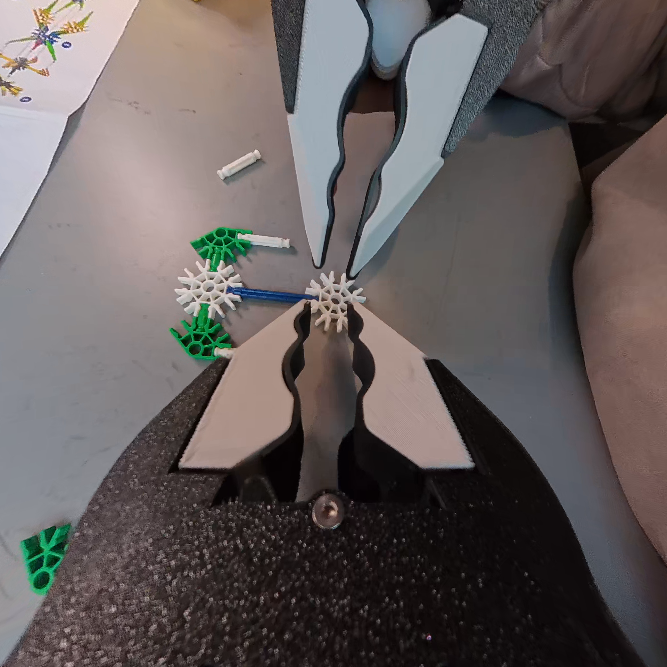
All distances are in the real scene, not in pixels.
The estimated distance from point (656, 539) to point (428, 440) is 6.9 in.
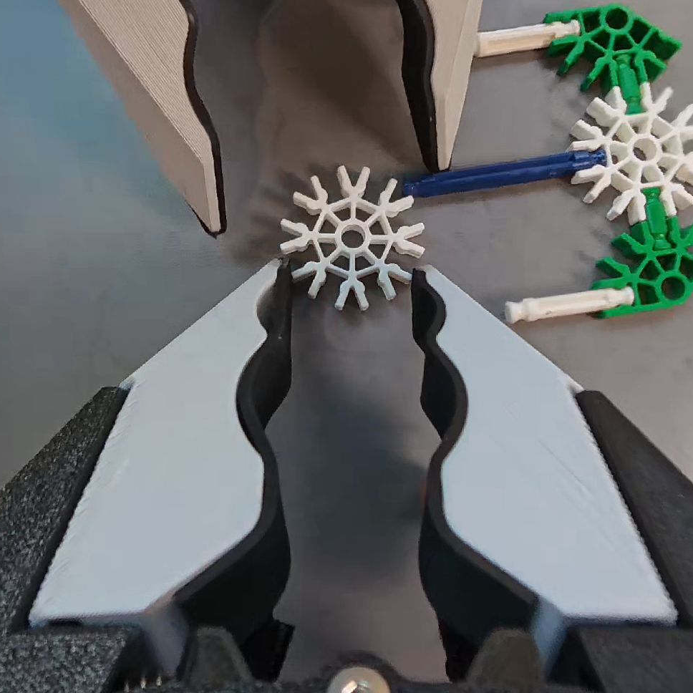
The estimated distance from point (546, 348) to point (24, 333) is 5.5 in.
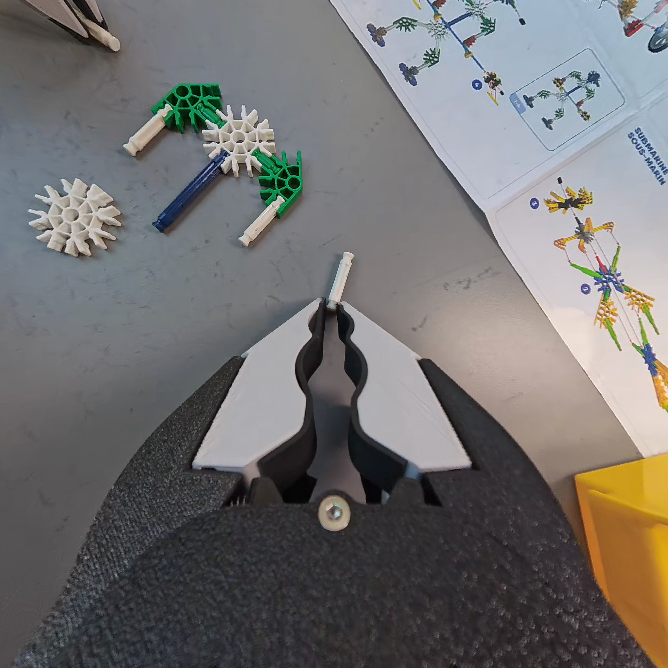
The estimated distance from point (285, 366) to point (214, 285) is 3.2 in.
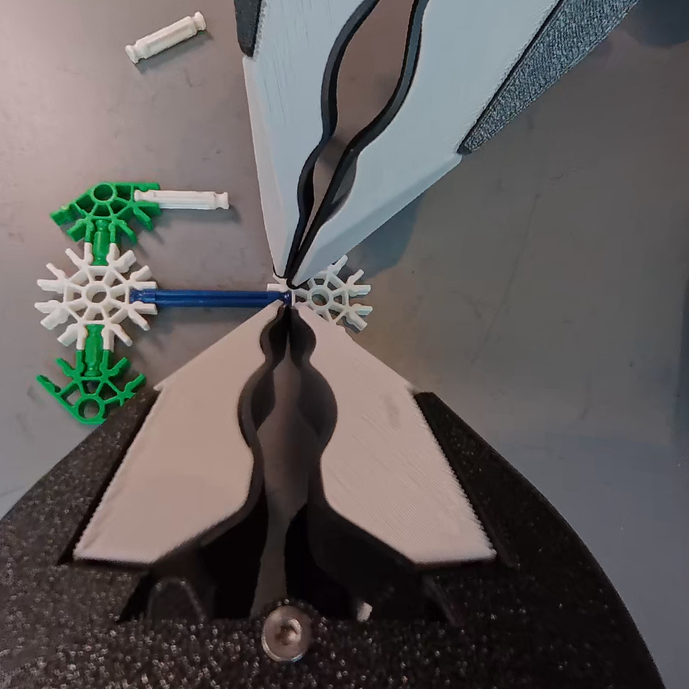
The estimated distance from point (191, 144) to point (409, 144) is 3.7 in.
